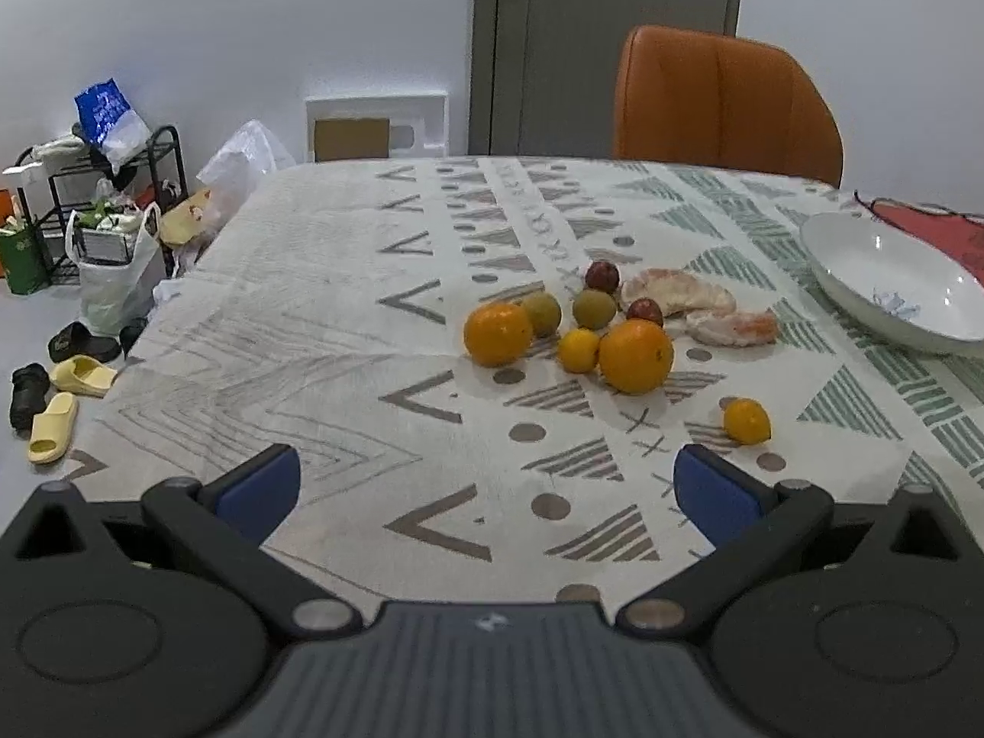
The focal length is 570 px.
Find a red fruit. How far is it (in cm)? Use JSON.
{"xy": [604, 275], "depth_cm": 38.7}
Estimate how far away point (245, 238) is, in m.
0.445
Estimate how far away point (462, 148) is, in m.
1.802
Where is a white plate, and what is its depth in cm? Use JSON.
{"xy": [888, 278], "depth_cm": 42.7}
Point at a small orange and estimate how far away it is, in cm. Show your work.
Position in the image: (498, 333)
Opposite edges: (464, 342), (531, 325)
Size in pixels = √((531 − 464)² + (342 − 325)²) = 69 px
Physical size ≈ 3.9 cm
Depth = focal length × physical size / size in pixels = 570 × 3.9 / 69 = 32.2 cm
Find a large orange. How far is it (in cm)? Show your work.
Position in the image: (638, 350)
Opposite edges: (636, 319), (636, 394)
Size in pixels = 394 − 319 = 75 px
Physical size ≈ 4.1 cm
Depth = focal length × physical size / size in pixels = 570 × 4.1 / 75 = 31.2 cm
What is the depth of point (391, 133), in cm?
173.1
